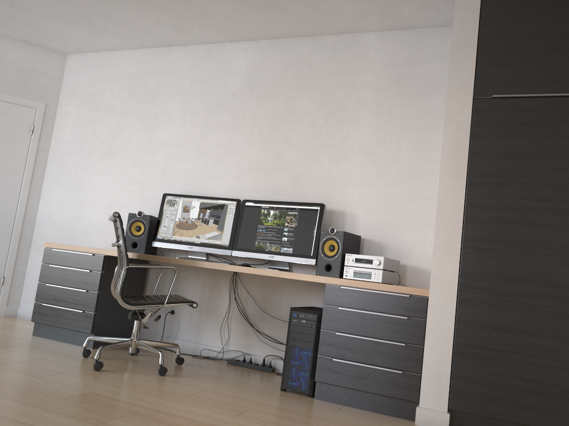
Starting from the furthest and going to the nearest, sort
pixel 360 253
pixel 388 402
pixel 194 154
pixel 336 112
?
pixel 194 154 > pixel 336 112 > pixel 360 253 > pixel 388 402

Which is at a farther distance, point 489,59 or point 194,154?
point 194,154

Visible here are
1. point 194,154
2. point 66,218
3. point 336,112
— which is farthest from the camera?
point 66,218

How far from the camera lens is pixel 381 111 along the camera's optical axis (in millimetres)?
3742

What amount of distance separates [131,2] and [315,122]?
1.74 meters

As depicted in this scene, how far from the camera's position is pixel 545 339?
102 inches

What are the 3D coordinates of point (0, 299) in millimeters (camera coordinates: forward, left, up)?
(4706, 2709, -825)

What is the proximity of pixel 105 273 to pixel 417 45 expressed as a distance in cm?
294

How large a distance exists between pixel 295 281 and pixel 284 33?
80.3 inches

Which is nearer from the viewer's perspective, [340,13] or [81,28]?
[340,13]

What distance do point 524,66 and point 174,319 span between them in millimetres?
3156

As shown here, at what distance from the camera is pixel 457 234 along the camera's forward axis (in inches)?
111

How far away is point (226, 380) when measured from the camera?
10.6ft

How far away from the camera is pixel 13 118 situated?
4855 millimetres

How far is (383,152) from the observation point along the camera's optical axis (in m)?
3.68

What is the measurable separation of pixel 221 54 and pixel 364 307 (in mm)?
2653

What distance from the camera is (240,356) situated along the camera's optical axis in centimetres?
382

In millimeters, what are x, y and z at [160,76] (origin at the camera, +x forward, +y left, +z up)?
(4592, 1152, 1271)

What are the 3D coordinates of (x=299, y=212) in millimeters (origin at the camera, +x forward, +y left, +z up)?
(3695, -110, 2)

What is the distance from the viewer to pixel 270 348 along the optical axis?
376 centimetres

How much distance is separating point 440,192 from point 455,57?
2.76ft

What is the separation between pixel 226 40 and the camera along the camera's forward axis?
4.33 meters
